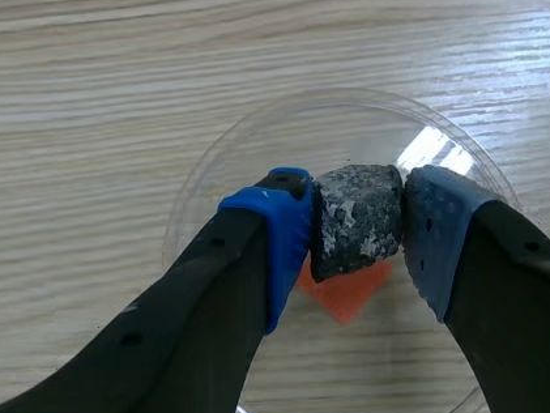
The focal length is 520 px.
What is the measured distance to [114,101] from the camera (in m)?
0.15

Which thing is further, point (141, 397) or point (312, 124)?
point (312, 124)

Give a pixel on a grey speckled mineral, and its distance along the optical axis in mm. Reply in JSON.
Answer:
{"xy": [357, 220], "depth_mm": 136}

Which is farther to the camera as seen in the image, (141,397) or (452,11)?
(452,11)

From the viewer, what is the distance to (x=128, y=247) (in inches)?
5.72

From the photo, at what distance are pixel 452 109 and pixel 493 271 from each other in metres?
0.06

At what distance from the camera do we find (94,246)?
14.6 centimetres

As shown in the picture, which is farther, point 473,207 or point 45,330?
point 45,330

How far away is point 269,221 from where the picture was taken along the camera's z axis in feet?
0.39

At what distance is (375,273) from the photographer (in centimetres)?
13.5

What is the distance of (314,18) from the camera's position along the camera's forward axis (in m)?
0.15

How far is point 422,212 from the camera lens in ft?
0.44

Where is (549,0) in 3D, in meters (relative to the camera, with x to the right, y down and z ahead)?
(0.080, -0.060, 0.142)

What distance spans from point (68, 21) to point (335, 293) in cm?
11.5

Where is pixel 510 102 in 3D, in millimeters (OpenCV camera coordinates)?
(66, -29, 139)

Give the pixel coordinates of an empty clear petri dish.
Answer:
(201, 177)

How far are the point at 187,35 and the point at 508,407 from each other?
0.422 feet

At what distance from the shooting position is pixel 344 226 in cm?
13.6

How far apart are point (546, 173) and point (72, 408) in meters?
0.12
